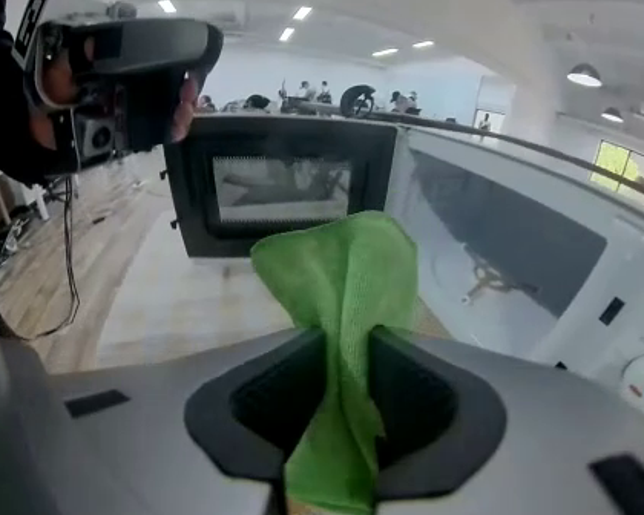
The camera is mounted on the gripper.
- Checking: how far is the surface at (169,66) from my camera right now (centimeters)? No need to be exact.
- The surface at (169,66) sits about 8 cm away.
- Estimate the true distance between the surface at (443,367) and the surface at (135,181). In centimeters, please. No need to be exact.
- That's roughly 397 cm.
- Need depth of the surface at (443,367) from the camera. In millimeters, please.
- The surface at (443,367) sits about 69 mm away.
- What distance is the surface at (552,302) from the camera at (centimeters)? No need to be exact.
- About 27 cm.
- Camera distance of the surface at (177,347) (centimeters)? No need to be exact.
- Close to 28 cm.
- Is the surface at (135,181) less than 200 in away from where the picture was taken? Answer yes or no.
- Yes
